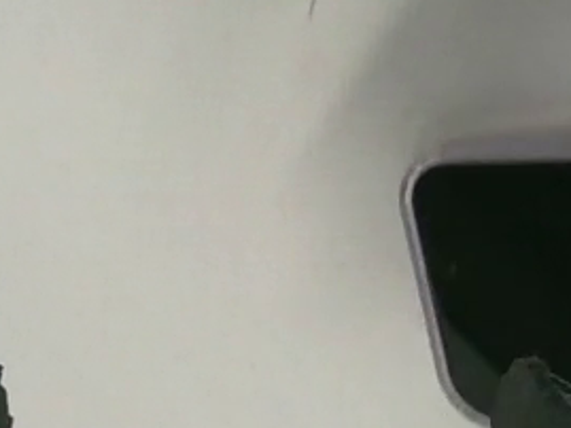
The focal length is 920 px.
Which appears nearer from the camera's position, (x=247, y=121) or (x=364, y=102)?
(x=364, y=102)

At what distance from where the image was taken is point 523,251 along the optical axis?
0.687 feet

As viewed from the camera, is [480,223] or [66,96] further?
[66,96]

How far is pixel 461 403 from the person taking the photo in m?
0.242

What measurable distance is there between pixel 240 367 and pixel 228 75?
0.104 meters

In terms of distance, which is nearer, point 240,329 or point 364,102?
point 364,102

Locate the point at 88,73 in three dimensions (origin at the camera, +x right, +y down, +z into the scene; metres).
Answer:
(-0.063, -0.044, 0.293)

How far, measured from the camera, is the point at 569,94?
7.67 inches

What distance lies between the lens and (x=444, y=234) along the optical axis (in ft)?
0.726

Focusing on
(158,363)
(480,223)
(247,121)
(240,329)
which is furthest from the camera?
(158,363)

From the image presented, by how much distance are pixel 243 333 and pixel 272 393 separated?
23mm

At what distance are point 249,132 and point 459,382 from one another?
89 millimetres

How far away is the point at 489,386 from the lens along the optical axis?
232 mm

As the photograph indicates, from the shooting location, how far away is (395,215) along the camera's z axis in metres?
0.238

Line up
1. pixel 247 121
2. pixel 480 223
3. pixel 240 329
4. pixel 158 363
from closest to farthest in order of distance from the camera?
pixel 480 223 < pixel 247 121 < pixel 240 329 < pixel 158 363

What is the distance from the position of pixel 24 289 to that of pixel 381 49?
220 mm

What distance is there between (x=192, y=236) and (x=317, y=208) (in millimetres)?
56

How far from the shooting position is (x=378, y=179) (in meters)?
0.237

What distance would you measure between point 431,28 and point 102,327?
0.198 metres

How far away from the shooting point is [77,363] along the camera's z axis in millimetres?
380

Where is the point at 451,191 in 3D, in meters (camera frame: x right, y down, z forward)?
(0.039, -0.005, 0.216)

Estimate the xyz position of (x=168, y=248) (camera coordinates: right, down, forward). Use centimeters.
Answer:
(-3.9, 1.2, 30.5)

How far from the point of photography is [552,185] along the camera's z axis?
0.199m
